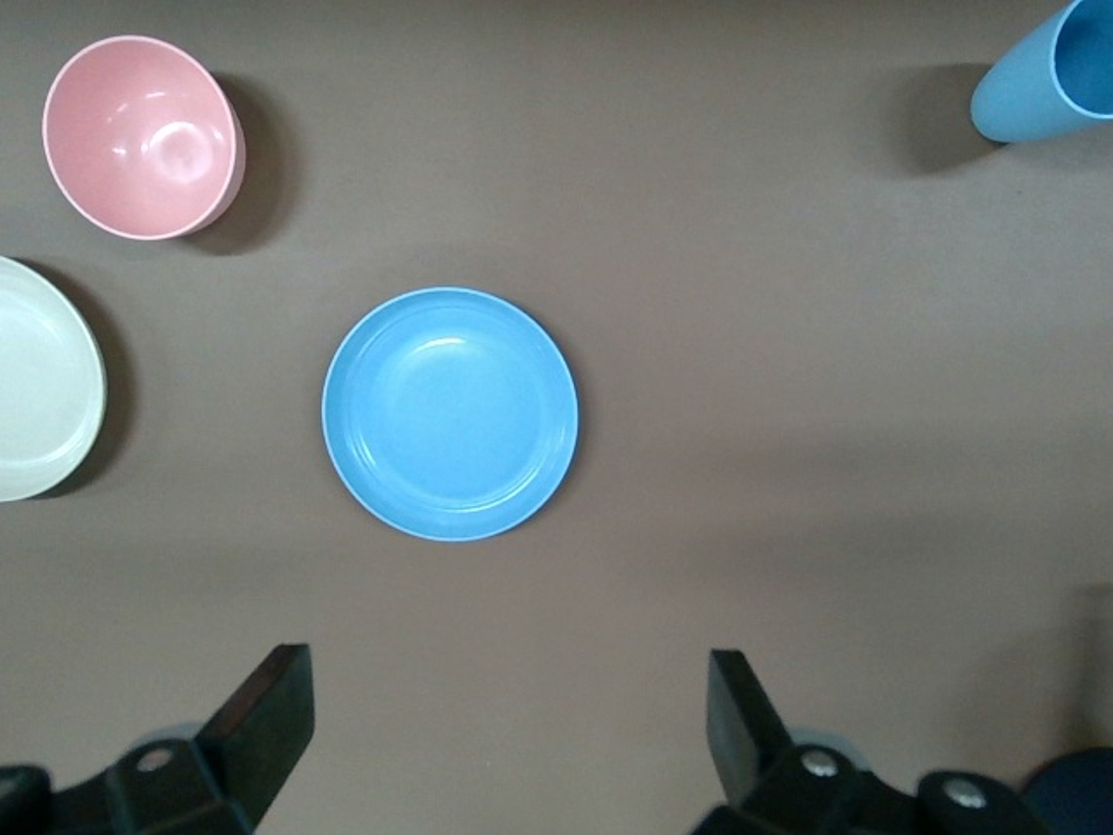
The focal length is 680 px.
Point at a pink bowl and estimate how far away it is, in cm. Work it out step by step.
Location: (141, 129)
Opposite edges: (56, 181), (224, 97)
Size in the image = sqrt((224 - 56)**2 + (181 - 97)**2) = 188 px
Physical size ~ 13.2 cm
Depth = focal length * physical size / size in the image = 680 * 13.2 / 188 = 47.7 cm
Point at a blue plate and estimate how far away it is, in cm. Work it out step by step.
Location: (449, 416)
Opposite edges: (322, 414), (576, 414)
Size in the image = 576 - 322 = 254 px
Physical size ~ 19.8 cm
Depth = focal length * physical size / size in the image = 680 * 19.8 / 254 = 53.0 cm
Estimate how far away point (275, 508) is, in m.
0.558
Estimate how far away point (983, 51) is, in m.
0.494
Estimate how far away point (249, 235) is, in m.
0.526
